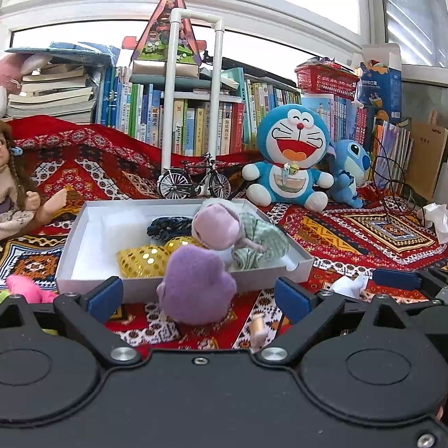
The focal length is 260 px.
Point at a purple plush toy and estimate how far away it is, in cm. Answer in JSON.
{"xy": [197, 289], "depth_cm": 22.2}
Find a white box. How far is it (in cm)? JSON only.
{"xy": [84, 265], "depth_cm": 30.1}
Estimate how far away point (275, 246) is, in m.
0.309
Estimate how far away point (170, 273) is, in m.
0.224
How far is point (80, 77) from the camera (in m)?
0.454
